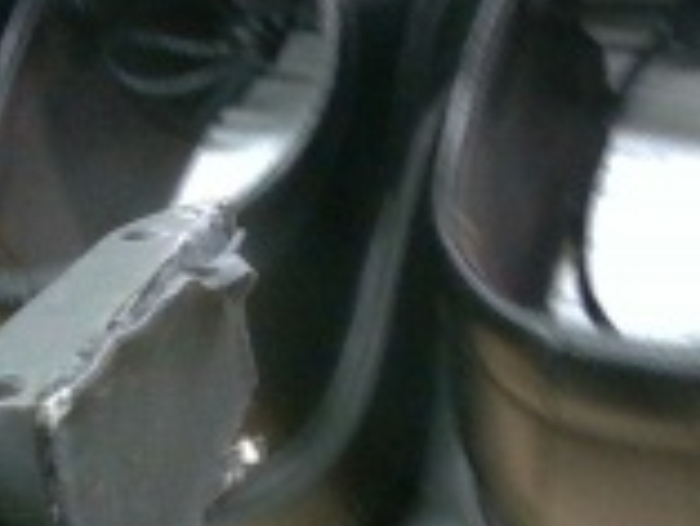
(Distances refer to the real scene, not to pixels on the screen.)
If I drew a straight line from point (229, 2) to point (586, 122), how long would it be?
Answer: 98 mm.
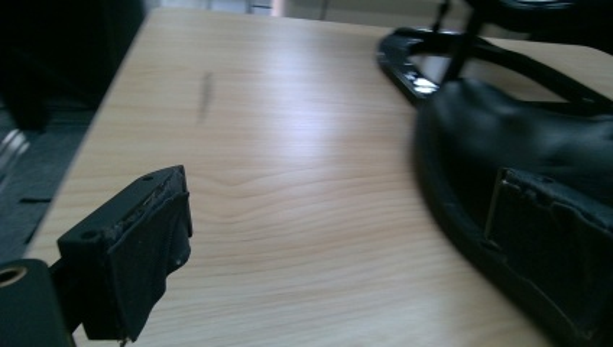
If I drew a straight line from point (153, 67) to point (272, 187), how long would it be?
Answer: 184 mm.
